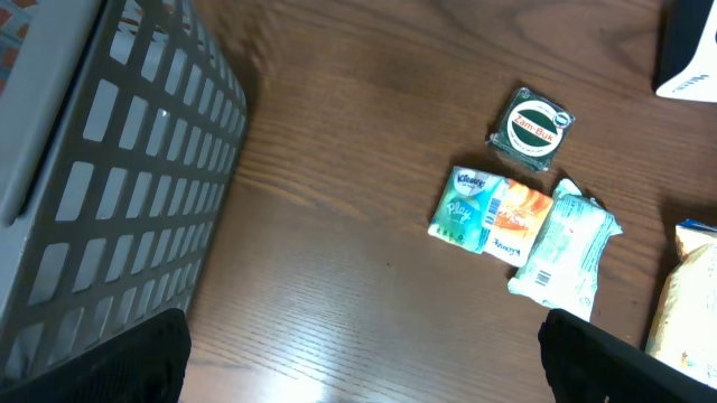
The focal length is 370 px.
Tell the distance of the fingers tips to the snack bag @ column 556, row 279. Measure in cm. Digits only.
31.7

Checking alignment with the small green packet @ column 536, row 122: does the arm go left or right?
right

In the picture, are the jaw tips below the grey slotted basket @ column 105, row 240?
yes

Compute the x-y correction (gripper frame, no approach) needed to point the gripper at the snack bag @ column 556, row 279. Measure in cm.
right 18.7 / down 14.7

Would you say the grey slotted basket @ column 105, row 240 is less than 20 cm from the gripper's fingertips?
yes

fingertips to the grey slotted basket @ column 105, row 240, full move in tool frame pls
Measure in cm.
left 13.3 / down 2.9 / forward 8.9

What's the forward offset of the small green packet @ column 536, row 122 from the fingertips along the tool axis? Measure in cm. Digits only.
28.6

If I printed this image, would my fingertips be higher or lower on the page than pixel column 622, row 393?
higher

